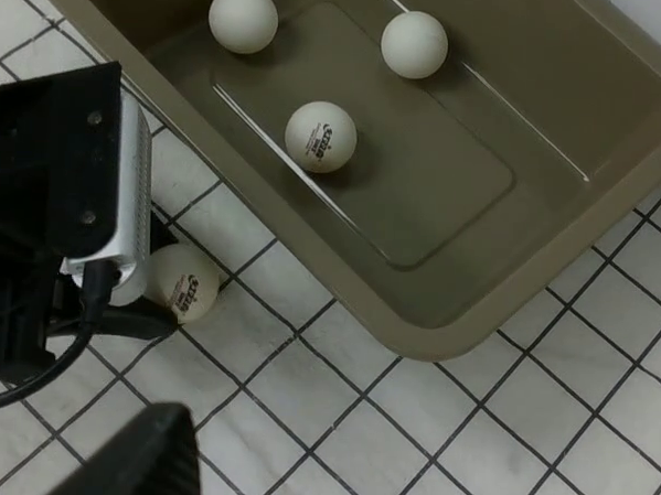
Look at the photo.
farther object (the point at (625, 304) | the point at (164, 419)): The point at (625, 304)
sensor-to-point at (82, 436) distance: 50 cm
the point at (427, 271) range from camera: 55 cm
viewer distance to the point at (131, 136): 38 cm
range to the point at (652, 334): 55 cm
viewer distance to the point at (196, 82): 59 cm
